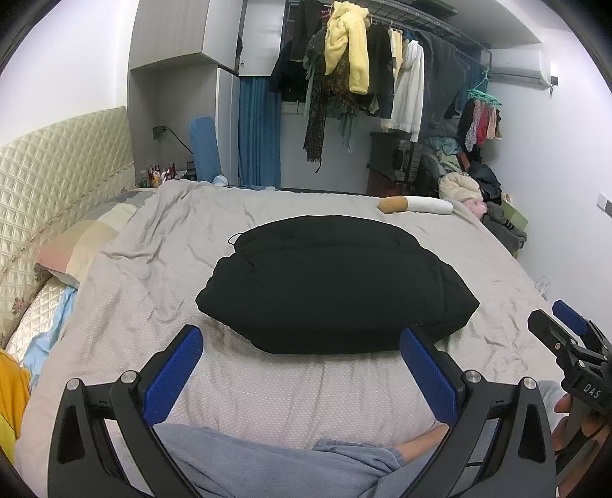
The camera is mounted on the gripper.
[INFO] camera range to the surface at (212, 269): 60.5 centimetres
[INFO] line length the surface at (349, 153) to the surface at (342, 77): 131.0 centimetres
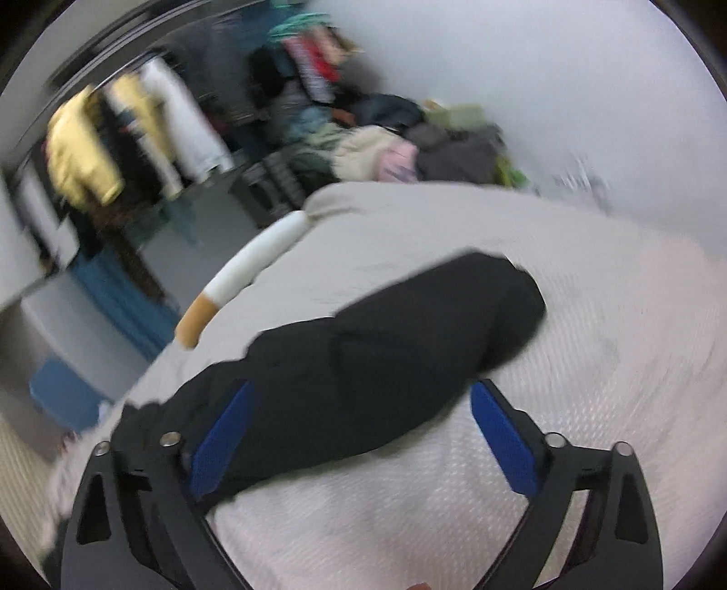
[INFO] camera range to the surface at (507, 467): 7.8 centimetres
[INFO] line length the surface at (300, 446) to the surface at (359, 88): 207.6 centimetres
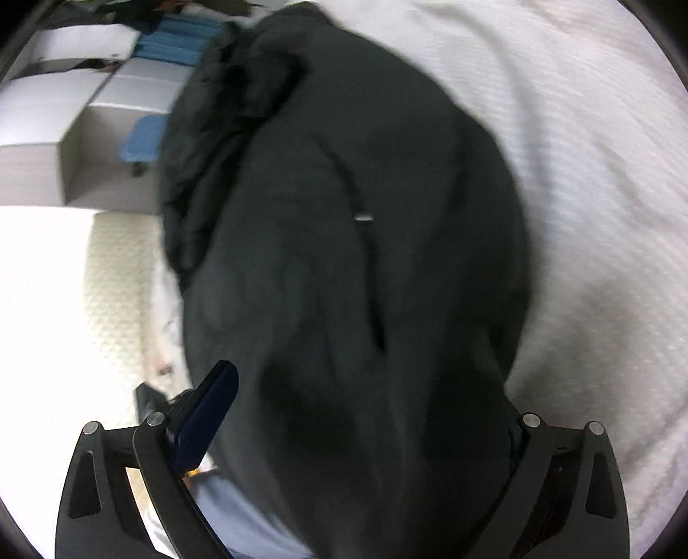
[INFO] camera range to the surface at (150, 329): 99.3 centimetres
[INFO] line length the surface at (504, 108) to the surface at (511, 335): 10.7 centimetres
